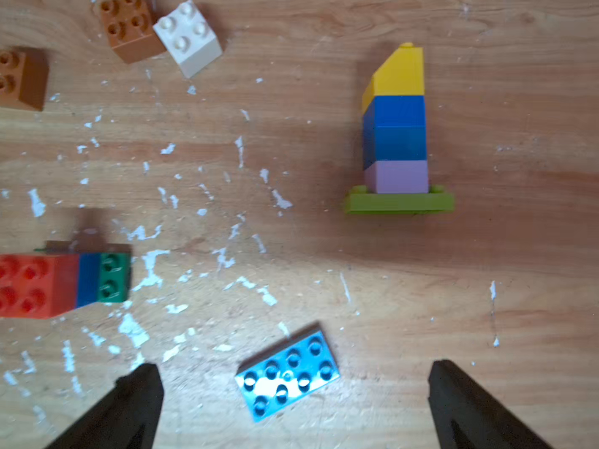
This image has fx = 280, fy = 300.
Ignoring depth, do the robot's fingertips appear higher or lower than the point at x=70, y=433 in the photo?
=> Higher.
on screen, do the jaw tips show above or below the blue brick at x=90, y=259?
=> Below.
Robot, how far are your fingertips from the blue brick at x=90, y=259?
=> About 162 mm.
